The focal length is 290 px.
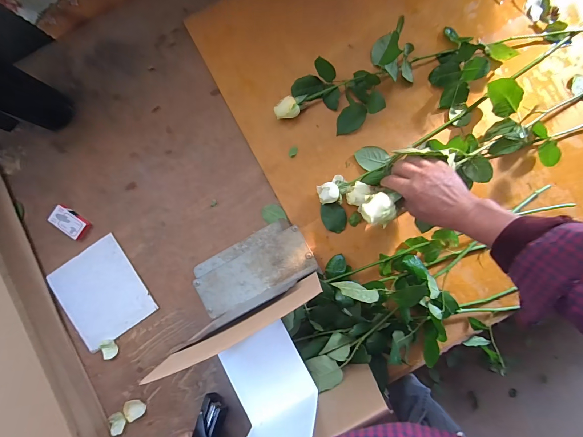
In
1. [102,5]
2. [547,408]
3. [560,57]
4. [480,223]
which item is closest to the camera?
[480,223]

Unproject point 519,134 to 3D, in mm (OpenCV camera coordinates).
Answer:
(382, -140, 472)

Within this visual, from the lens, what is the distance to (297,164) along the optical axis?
1.807 ft

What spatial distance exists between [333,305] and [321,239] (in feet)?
0.390

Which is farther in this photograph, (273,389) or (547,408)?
(547,408)

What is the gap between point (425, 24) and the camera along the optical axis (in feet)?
1.771

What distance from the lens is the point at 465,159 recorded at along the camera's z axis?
0.472 meters

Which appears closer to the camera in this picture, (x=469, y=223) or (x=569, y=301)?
(x=569, y=301)

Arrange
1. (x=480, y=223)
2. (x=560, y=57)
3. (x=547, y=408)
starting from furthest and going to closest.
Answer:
(x=547, y=408) → (x=560, y=57) → (x=480, y=223)

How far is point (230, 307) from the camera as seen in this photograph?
518 millimetres

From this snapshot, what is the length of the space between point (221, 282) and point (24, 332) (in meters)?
0.326

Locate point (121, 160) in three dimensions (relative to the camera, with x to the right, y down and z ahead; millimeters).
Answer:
(-338, -115, 573)

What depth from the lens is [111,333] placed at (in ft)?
1.794

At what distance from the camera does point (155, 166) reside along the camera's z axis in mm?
565

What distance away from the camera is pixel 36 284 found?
53.3cm

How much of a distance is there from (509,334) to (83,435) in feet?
4.623

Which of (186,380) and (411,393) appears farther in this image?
(186,380)

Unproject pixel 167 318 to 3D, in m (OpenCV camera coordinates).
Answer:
(-0.234, 0.189, 0.551)

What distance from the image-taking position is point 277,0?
21.72 inches

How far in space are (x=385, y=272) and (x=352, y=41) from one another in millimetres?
441

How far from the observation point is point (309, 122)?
1.814 ft

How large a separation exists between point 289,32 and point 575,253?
0.559m

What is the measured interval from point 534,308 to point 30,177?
86.0cm
